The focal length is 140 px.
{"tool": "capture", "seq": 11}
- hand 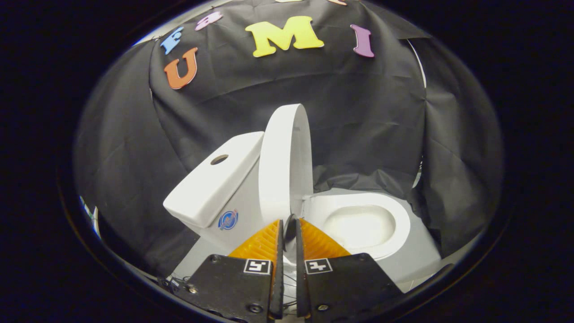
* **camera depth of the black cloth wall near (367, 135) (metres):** 0.918
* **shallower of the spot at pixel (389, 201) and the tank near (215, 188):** tank near (215, 188)
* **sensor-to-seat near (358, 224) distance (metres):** 0.499
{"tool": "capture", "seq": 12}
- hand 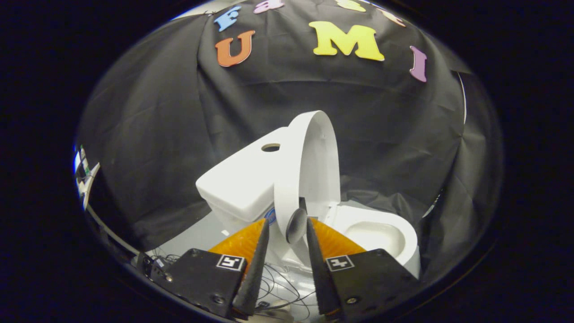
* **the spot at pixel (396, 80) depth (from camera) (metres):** 0.511
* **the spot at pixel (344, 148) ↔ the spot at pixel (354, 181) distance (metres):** 0.352
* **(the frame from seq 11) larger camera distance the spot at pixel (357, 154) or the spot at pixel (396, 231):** spot at pixel (357, 154)
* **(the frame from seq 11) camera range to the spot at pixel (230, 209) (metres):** 0.253
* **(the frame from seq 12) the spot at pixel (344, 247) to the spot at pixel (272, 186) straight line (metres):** 0.164
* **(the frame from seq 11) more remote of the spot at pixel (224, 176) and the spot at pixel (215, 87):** spot at pixel (215, 87)
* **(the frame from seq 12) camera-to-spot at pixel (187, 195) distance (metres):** 1.033
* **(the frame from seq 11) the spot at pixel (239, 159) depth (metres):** 0.320
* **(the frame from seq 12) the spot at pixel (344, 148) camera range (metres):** 0.935
